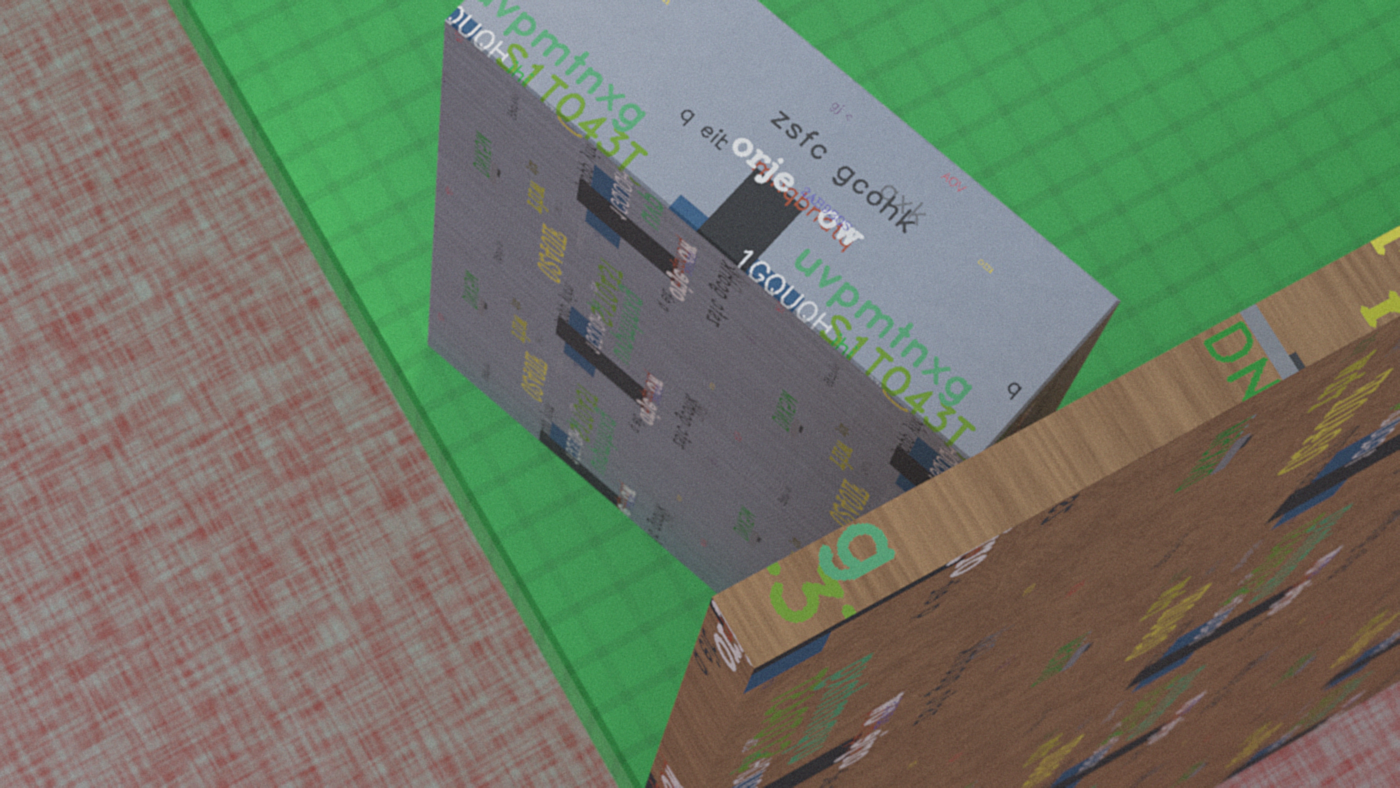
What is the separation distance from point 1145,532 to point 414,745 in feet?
3.368

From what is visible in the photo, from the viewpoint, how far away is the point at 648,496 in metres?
1.142

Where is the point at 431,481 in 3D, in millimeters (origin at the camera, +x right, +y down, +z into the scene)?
(-150, 49, 2031)

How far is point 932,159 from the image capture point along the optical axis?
94.3 centimetres

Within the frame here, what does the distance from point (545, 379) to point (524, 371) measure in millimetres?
12

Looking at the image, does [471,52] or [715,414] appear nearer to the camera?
[471,52]

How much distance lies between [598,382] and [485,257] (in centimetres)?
5.2

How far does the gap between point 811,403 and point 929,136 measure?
278 millimetres

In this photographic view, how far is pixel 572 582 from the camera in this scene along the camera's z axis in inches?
46.02

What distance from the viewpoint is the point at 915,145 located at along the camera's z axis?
0.944 metres

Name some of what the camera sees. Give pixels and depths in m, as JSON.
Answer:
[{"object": "box", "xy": [728, 273], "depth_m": 0.938}]

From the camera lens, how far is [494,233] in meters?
1.050

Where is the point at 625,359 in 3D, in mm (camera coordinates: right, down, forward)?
(-22, -10, 1053)

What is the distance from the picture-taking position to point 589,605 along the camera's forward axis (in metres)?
1.167

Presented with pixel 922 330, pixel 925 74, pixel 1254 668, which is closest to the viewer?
pixel 922 330

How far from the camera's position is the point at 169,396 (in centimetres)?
203.3

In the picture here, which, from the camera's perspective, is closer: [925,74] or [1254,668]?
[925,74]

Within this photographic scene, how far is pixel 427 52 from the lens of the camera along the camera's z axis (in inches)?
48.10
